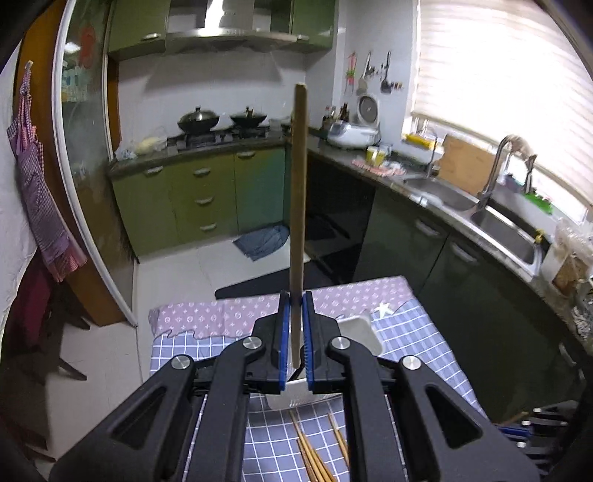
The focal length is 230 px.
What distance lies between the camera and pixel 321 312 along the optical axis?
0.466 m

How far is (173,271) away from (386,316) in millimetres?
1529

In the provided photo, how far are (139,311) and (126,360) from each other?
0.371 m

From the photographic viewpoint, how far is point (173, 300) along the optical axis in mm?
1303

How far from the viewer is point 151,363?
0.325m

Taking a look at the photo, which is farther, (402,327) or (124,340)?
(124,340)

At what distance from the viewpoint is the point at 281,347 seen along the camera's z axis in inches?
3.18

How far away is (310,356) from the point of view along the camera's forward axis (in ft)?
0.253

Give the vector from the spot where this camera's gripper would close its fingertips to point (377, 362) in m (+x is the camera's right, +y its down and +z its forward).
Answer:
(0.030, 0.007, -0.062)

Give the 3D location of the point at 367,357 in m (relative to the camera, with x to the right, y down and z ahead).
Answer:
(0.026, 0.041, 0.071)

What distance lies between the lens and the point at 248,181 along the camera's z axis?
64.10 inches

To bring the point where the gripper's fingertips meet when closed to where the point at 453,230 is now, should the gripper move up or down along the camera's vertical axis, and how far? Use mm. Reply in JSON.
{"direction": "up", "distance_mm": 79}

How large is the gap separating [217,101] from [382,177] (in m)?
1.545

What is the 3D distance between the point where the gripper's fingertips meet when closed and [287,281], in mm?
1416

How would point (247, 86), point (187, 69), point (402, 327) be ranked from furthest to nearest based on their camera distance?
point (247, 86), point (187, 69), point (402, 327)

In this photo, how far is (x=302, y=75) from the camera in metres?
1.811

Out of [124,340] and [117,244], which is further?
[117,244]

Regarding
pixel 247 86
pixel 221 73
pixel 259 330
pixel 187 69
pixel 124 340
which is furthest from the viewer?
pixel 247 86

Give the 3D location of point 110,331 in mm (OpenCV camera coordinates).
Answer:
(-1167, 561, 1010)

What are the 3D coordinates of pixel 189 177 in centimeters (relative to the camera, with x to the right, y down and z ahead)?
(-70.6, -44.5, 137.9)

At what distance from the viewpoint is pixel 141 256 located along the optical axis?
1.508m

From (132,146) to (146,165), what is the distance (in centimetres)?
31.0

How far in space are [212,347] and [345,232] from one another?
1.038m

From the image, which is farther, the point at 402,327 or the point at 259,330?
the point at 402,327

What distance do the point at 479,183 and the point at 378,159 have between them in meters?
0.598

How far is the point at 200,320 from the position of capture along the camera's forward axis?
42.5 centimetres

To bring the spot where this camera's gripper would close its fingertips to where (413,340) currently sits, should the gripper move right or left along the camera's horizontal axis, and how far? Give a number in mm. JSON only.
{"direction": "right", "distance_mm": 251}
